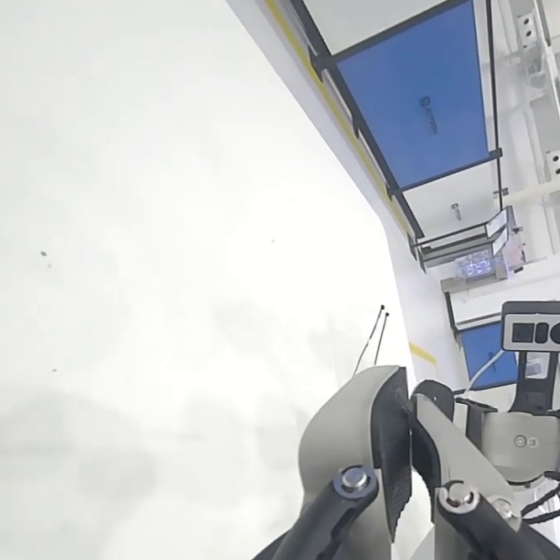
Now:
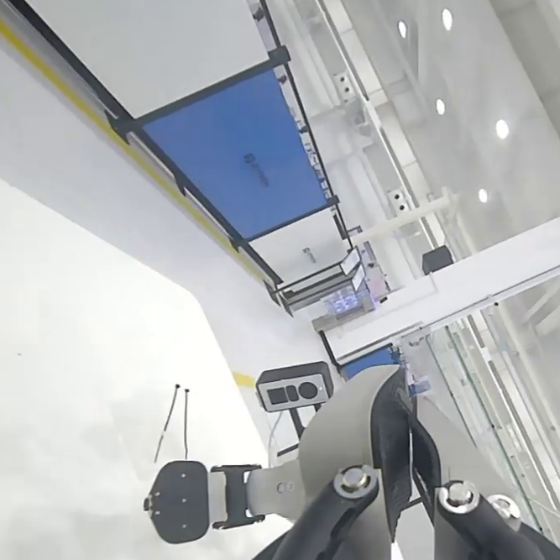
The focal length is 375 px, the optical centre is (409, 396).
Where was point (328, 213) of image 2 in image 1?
[488, 168]
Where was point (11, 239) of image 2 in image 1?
[273, 121]
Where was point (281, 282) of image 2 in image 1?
[422, 236]
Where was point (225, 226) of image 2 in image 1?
[385, 172]
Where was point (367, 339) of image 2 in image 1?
[491, 309]
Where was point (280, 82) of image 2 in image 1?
[476, 14]
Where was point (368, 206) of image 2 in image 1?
[521, 167]
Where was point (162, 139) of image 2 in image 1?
[351, 78]
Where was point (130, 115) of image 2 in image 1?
[329, 51]
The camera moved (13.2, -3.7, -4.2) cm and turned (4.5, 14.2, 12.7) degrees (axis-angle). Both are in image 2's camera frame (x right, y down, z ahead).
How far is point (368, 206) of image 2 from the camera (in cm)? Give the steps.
Same point in image 1: (521, 167)
Lens distortion: small
Corrected for the turn = (521, 167) rotated by (-4.5, -14.2, -12.7) degrees = (377, 203)
Disparity in x = 377 − 368 = 9 px, too small to triangulate
Depth ≈ 438.2 cm
